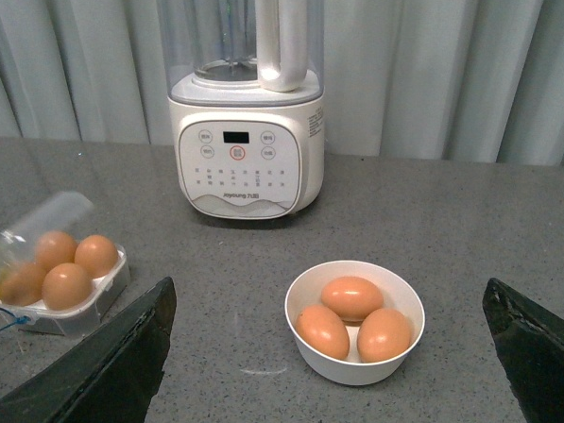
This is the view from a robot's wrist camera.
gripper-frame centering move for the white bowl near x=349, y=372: right: 3.6 cm; down: 19.0 cm
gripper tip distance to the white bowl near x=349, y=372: 22.3 cm
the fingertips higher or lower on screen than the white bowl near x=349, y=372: higher
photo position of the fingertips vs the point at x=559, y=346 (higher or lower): higher
